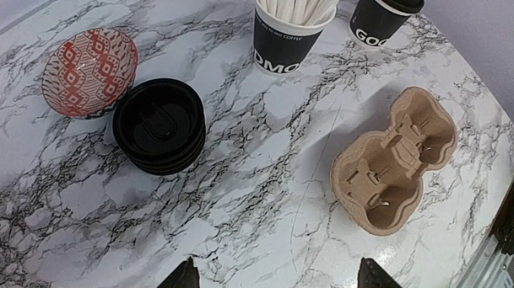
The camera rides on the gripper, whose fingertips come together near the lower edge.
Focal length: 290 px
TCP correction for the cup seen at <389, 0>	5.6 inches to the right, then 4.0 inches up
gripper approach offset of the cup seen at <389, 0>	11.4 inches
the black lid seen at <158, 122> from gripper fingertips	8.5 inches
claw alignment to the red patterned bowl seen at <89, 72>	9.2 inches to the left, then 1.0 inches up
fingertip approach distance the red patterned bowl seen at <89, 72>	9.4 inches
